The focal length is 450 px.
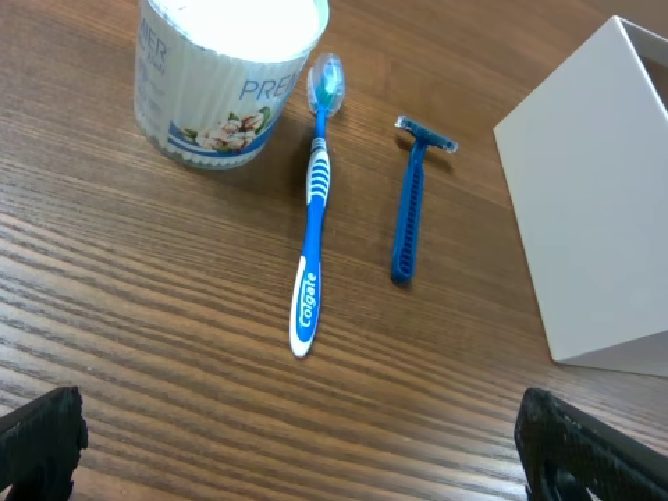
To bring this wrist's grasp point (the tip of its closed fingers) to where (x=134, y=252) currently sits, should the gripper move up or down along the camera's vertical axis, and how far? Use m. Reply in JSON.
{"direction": "up", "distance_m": 0.033}

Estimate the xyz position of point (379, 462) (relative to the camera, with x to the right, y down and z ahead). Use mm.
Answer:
(20, 94, 202)

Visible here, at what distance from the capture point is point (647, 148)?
9.25 inches

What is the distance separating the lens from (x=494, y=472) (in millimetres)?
224

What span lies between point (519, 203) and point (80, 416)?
294 millimetres

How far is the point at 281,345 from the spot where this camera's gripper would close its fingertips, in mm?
113

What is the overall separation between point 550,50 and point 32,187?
0.476 meters

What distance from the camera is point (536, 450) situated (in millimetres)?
90

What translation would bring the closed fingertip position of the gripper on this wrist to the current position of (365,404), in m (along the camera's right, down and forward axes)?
(0.022, 0.038, 0.116)

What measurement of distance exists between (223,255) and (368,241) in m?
0.083

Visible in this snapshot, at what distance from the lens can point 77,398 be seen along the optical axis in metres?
0.091

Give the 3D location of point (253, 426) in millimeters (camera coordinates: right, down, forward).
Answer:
(-34, 73, 185)

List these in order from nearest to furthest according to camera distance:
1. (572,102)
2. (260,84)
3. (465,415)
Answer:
(260,84)
(465,415)
(572,102)

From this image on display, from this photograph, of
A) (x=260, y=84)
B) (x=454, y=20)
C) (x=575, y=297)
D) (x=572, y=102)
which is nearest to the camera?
(x=260, y=84)

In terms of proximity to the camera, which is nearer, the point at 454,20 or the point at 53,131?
the point at 53,131

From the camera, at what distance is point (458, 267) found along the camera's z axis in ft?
0.906

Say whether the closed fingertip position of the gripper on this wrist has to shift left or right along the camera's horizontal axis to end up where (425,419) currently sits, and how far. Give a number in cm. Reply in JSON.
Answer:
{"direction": "right", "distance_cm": 5.1}

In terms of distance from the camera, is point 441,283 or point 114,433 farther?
point 441,283

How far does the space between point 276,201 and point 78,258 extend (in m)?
0.101

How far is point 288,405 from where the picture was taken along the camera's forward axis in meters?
0.196

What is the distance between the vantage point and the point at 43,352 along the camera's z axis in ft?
0.538

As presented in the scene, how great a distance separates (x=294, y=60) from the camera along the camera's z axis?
18.6cm

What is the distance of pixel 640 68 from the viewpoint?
0.250 metres

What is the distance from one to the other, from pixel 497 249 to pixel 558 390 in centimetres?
9.0

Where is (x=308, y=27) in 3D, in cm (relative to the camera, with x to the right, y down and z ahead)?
(-1.1, -9.5, 19.1)

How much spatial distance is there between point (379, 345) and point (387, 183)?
0.105 m

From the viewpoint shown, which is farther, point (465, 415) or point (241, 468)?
point (465, 415)
